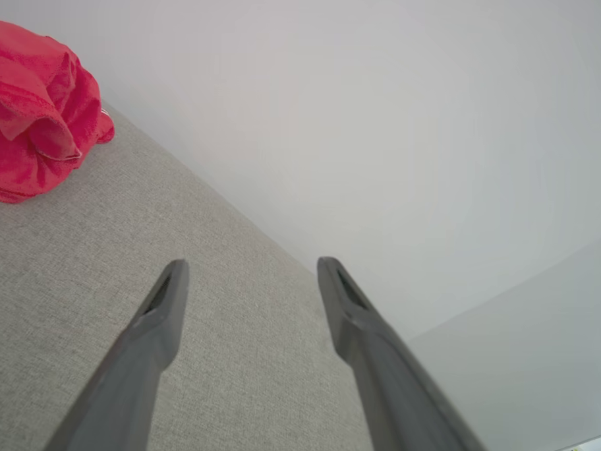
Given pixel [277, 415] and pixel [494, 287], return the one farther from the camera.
Pixel [494, 287] sits farther back.
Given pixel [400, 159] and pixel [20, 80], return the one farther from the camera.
Pixel [400, 159] sits farther back.
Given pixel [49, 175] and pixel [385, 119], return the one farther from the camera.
Pixel [385, 119] sits farther back.
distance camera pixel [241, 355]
Roughly 10.4 inches from the viewpoint.
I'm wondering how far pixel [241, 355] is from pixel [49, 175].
Estimated: 7.8 inches.
